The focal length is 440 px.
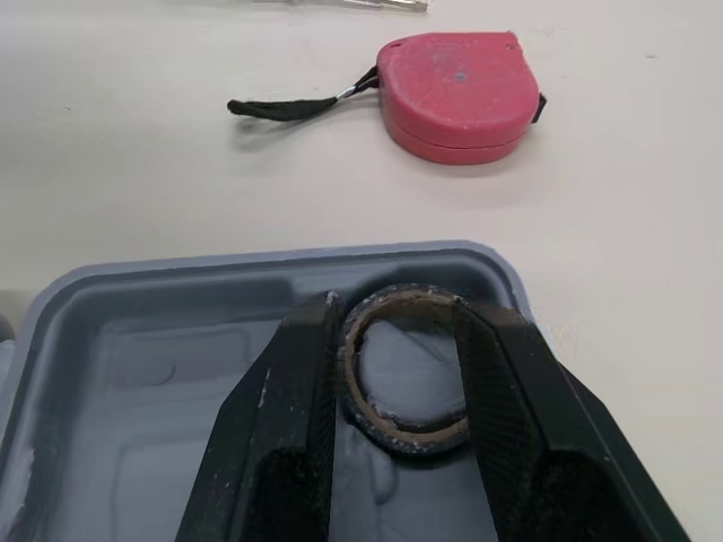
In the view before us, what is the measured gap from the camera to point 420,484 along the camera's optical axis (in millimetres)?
98

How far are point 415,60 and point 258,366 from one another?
134 mm

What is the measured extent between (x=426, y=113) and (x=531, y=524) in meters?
0.122

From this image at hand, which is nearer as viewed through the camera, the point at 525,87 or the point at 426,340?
the point at 426,340

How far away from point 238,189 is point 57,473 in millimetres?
95

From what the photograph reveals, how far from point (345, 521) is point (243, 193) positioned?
0.347 feet

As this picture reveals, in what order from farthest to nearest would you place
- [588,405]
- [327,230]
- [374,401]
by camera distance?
1. [327,230]
2. [374,401]
3. [588,405]

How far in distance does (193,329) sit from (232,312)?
0.46 inches

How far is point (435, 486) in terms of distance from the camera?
0.098 m

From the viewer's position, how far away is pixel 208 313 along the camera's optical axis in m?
0.116

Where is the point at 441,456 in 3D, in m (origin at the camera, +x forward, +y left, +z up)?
(0.101, -0.018, -0.042)

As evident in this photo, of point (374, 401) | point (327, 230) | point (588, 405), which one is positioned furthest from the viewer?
point (327, 230)

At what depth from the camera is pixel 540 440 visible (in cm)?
5.9

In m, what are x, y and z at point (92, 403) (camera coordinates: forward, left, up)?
(0.109, 0.067, -0.032)

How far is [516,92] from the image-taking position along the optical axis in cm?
15.3

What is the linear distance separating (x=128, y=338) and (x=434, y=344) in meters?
0.080

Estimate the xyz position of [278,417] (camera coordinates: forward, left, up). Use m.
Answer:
(0.061, 0.012, -0.020)

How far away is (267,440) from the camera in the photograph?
0.058 metres

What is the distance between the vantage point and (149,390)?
0.110m

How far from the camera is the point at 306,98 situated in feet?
0.579

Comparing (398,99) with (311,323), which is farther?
(398,99)

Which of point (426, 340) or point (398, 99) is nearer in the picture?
point (426, 340)

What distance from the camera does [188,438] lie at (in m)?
0.105
